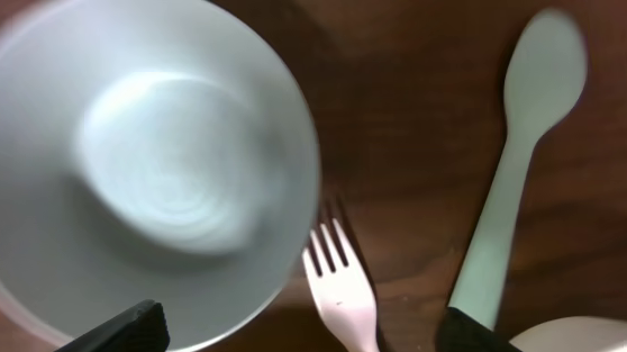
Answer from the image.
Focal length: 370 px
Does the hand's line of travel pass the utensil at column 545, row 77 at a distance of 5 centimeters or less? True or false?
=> false
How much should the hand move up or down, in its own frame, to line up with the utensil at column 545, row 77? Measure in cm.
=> up 5.4
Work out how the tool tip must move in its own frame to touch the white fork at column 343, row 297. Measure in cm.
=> right 2.1 / down 3.6 / forward 6.0
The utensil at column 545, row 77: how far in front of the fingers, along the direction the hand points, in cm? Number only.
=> 9.9
